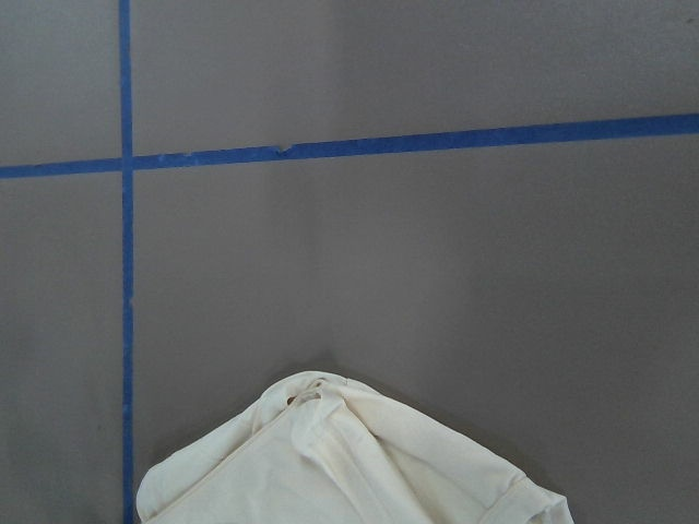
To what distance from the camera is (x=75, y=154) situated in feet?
1.287

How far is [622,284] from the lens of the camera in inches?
10.50

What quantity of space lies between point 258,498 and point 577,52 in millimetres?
329

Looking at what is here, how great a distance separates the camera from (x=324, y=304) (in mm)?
325

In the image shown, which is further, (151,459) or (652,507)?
(151,459)

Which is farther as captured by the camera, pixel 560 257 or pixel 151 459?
pixel 151 459

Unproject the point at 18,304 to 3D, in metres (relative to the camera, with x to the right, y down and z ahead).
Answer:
(-0.276, 0.036, 0.417)

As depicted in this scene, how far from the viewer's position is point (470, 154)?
0.291 m

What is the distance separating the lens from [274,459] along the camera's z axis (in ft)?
1.063

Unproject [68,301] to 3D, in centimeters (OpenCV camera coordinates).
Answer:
(-22.3, 3.3, 39.8)

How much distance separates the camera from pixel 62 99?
1.300ft

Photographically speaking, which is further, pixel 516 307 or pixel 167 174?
pixel 167 174

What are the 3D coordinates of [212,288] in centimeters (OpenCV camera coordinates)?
(-9.7, 2.0, 35.2)

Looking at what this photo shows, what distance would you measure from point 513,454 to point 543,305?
3.46 inches

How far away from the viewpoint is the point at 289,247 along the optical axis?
33.1 centimetres

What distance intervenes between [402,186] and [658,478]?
0.209 metres

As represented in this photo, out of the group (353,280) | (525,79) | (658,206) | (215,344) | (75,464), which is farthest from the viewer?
(75,464)

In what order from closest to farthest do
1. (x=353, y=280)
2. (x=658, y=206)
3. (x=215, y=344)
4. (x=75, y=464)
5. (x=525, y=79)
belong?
(x=658, y=206), (x=525, y=79), (x=353, y=280), (x=215, y=344), (x=75, y=464)

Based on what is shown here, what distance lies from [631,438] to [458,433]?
9.0 centimetres

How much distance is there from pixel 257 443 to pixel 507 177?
224 millimetres

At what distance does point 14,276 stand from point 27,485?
0.174 metres

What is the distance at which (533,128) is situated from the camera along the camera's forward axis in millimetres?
280

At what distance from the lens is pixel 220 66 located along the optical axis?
1.133 feet
